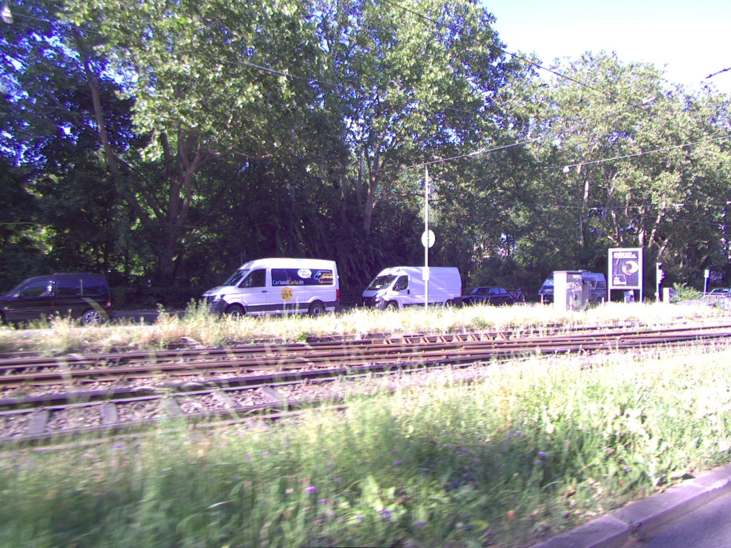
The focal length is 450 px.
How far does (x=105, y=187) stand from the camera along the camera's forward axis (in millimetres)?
21257

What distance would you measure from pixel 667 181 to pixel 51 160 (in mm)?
41869

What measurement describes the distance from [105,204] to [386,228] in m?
18.2

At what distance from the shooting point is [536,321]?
1628cm

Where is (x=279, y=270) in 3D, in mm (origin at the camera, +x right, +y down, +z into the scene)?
(-3574, -142, 18692)

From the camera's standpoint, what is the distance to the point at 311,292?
19424mm

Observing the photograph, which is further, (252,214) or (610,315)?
(252,214)

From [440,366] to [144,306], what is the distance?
691 inches

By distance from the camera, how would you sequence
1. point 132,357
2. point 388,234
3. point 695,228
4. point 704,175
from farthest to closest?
point 695,228, point 704,175, point 388,234, point 132,357

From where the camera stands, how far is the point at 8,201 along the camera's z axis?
65.1ft

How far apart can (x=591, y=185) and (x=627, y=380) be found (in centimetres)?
5717

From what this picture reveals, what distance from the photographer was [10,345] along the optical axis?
8.26 metres

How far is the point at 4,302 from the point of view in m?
13.7

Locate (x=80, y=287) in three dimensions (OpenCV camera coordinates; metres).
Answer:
(-9.52, 0.44, 14.84)

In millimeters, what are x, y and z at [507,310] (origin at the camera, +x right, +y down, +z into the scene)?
(5175, 1282, 16557)

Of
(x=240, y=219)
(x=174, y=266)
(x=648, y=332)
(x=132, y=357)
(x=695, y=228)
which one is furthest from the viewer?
(x=695, y=228)

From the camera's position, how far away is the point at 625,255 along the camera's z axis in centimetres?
2305

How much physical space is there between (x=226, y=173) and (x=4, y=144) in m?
9.94

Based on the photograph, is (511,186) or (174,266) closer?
(174,266)

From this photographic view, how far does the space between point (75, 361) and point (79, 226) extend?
43.2ft

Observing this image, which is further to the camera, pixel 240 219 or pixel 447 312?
pixel 240 219

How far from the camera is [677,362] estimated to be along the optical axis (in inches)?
286

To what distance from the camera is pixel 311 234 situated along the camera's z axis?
93.7ft
